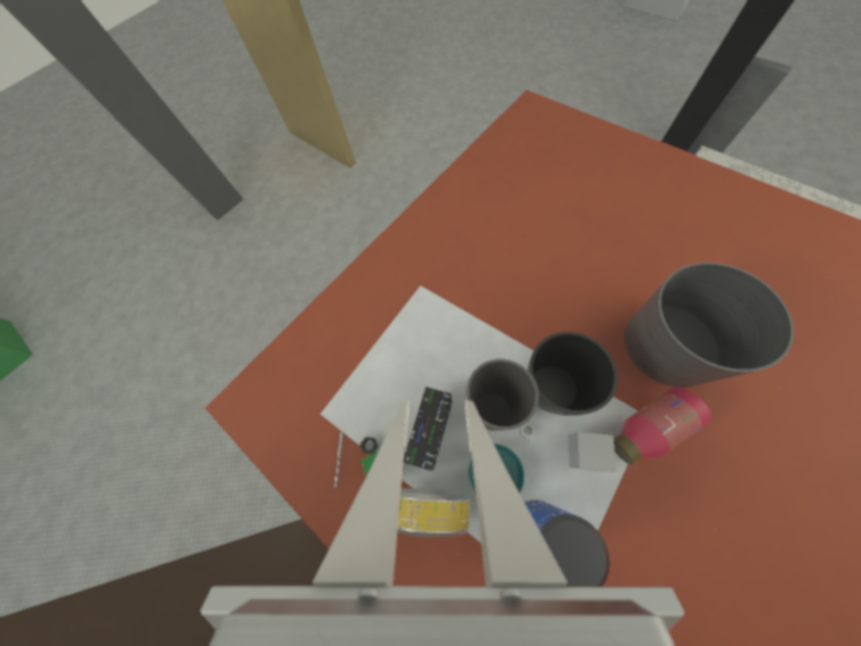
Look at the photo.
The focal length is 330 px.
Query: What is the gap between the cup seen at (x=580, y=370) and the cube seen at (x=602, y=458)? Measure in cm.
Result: approximately 1.8 cm
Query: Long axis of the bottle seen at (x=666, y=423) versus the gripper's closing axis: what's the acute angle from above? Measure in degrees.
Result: approximately 30 deg
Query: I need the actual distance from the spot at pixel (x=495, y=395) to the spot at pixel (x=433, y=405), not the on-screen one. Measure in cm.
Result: approximately 9.8 cm
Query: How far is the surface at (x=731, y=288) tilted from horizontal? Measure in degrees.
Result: approximately 87 deg
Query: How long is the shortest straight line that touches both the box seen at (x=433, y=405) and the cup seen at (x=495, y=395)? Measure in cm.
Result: approximately 2.2 cm
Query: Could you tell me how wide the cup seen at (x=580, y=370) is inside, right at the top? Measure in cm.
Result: approximately 8.3 cm
